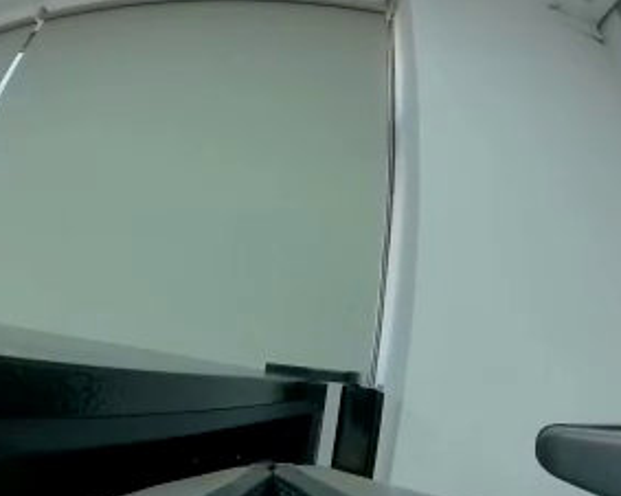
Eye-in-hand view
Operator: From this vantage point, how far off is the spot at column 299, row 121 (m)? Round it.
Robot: Roughly 1.15 metres
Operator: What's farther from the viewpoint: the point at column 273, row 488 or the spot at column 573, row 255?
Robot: The spot at column 573, row 255
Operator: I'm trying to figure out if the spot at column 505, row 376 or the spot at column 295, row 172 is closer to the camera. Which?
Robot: The spot at column 505, row 376
